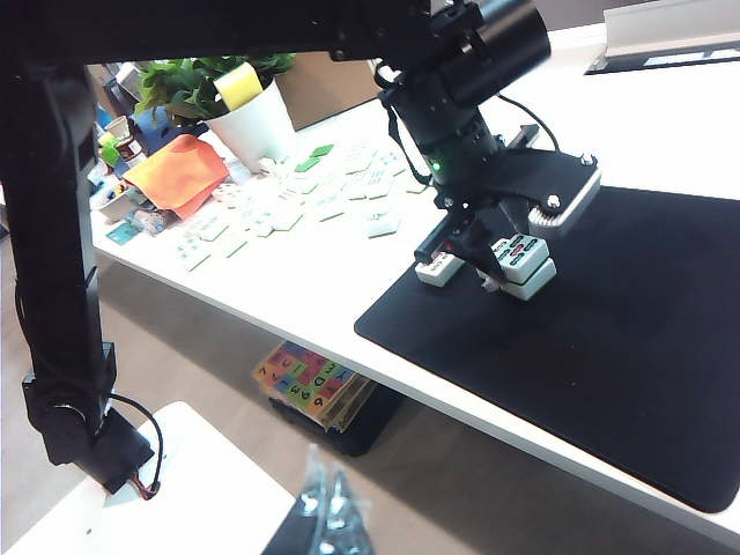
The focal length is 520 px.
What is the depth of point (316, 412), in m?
1.272
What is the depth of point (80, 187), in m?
0.392
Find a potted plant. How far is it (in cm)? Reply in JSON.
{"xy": [258, 132], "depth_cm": 95.7}
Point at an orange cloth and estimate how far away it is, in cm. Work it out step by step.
Location: (180, 174)
Opposite edges: (152, 202), (205, 142)
Span in the image = √((205 − 152)² + (202 − 142)²) = 80 px
Actual span ≈ 15.5 cm
Depth = focal length × actual span / span in the image = 520 × 15.5 / 80 = 100.8 cm
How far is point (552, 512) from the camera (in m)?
1.071
